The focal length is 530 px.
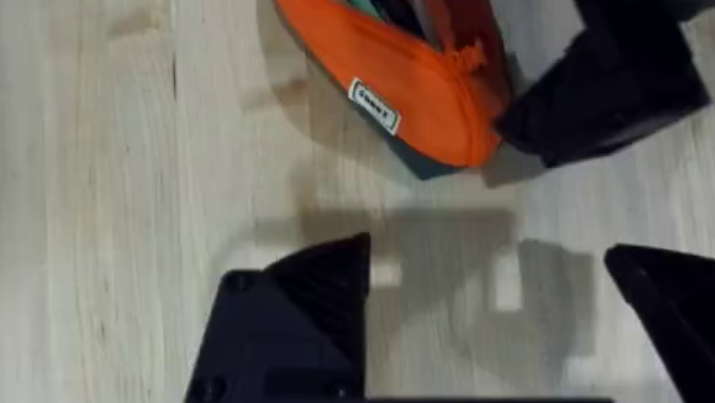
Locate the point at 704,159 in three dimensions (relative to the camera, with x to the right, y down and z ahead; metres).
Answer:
(0.224, -0.027, 0.339)

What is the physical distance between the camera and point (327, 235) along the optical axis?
349mm

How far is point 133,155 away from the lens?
1.194ft

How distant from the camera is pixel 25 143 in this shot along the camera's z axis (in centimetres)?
37.0

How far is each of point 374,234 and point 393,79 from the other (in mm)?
107

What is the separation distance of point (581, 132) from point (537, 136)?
2.7 cm

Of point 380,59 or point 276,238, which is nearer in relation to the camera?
point 380,59

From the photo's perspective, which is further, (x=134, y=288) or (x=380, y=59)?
(x=134, y=288)

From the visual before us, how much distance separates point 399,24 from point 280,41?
3.59 inches

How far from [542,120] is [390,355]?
179 mm

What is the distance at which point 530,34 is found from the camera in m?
0.356

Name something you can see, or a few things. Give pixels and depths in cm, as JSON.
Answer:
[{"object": "table", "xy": [69, 238], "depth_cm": 36.0}]

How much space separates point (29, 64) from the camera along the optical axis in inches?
14.83

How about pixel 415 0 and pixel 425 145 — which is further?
pixel 425 145

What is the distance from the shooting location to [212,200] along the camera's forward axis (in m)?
0.357

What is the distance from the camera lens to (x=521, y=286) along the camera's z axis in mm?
336

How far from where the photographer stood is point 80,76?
0.373 meters

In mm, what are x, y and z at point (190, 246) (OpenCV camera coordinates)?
(-110, 30, 354)
